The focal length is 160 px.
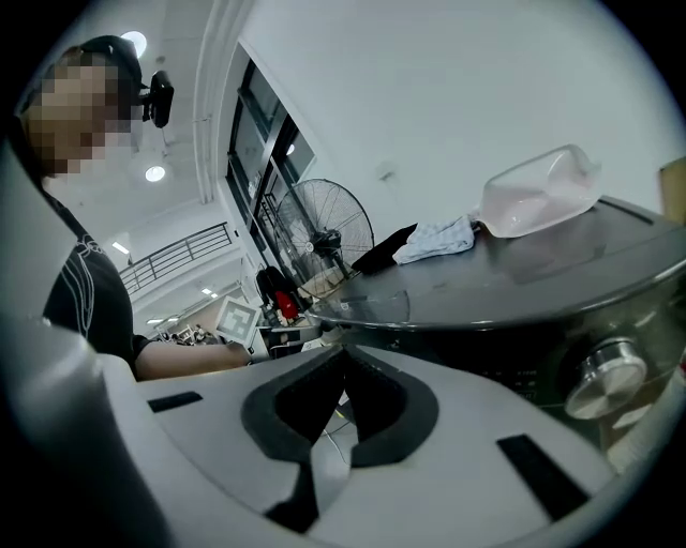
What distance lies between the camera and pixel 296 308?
10.859 ft

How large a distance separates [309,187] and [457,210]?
81.7 cm

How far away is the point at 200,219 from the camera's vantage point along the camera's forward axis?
12.902 feet

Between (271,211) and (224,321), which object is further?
(271,211)

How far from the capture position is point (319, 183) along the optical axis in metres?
0.846

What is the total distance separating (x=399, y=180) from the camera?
793 mm

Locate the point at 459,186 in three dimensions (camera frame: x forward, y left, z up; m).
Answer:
(0.605, -0.525, 0.370)

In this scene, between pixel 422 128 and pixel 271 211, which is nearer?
pixel 422 128

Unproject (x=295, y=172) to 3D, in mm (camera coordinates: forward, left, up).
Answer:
(2006, 691, 1313)

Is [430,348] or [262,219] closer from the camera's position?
[430,348]

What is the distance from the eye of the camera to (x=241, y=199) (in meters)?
3.754

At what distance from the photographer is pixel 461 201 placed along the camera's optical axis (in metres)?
0.628

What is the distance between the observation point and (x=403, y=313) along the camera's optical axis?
0.162 m

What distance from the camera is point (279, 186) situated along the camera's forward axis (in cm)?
229.2

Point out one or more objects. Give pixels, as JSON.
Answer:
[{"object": "control knob", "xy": [602, 377]}]

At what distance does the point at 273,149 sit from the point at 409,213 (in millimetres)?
2050

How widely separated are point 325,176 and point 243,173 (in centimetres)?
313.5

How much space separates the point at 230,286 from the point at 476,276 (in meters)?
5.793
